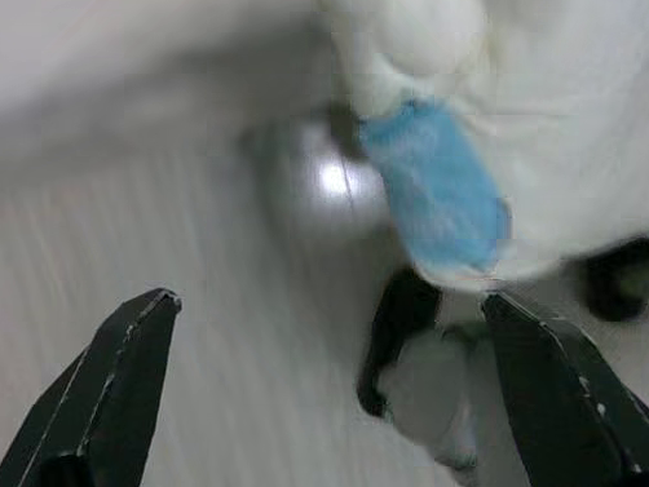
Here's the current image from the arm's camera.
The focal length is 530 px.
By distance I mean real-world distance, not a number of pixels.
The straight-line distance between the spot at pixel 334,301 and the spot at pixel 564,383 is 21.7 in.
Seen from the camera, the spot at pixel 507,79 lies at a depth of 5.8 in.
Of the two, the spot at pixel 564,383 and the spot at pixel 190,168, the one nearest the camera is the spot at pixel 564,383.
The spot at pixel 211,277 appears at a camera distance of 24.4 in.
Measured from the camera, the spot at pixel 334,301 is 25.0 in away.
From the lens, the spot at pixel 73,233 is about 23.7 in away.
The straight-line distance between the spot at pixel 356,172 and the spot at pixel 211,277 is 8.2 in.
